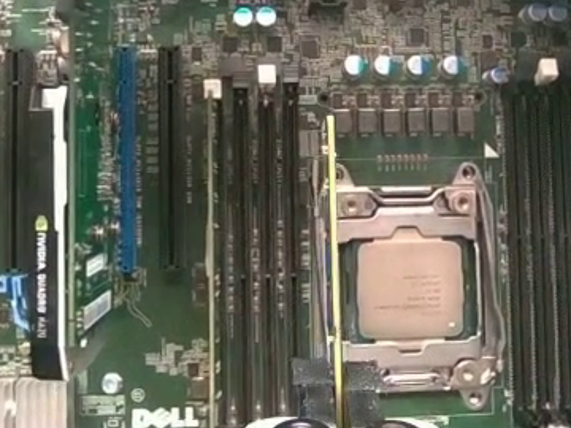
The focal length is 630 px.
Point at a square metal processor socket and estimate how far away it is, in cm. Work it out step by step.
Pixel: (411, 284)
Opposite edges: (410, 230), (410, 338)
Size in the image = 338 - 230 = 108 px
Physical size ≈ 4.3 cm
Depth = focal length * physical size / size in the image = 630 * 4.3 / 108 = 25.1 cm
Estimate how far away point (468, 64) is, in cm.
26.9
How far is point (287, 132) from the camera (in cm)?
26.0
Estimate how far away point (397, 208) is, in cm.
25.8
